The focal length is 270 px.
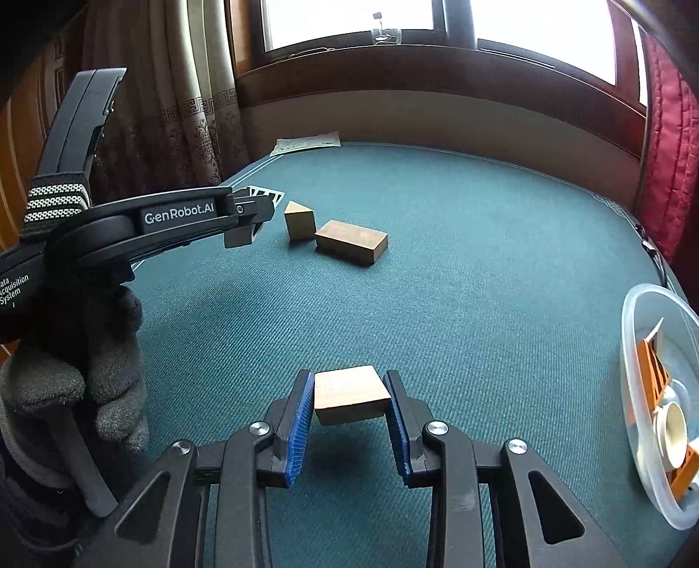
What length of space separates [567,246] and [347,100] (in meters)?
0.550

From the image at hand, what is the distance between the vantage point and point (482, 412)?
130 mm

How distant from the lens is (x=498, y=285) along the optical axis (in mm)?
193

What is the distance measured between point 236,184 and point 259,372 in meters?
0.371

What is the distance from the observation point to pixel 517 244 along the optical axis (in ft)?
0.753

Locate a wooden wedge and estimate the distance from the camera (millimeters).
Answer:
(299, 221), 239 millimeters

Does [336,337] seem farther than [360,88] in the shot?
No

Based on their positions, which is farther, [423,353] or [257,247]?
[257,247]

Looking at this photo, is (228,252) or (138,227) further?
(228,252)

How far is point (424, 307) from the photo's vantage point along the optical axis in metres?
0.184

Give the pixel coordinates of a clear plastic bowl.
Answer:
(634,393)

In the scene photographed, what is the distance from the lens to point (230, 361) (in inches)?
6.53

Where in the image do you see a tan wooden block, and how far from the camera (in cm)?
(351, 394), 10.2 cm

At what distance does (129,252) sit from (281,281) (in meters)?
0.148

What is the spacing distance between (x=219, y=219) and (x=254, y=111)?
2.408 feet

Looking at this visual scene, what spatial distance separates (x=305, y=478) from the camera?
115mm

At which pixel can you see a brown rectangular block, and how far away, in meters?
[352,240], 0.221 meters

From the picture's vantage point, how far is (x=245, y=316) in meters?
0.193

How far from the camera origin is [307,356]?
0.166m

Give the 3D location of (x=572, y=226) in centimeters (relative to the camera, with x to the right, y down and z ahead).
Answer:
(28.8, -10.5, 25.1)

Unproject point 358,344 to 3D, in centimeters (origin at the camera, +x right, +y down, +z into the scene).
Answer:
(0.5, 2.3, 17.0)
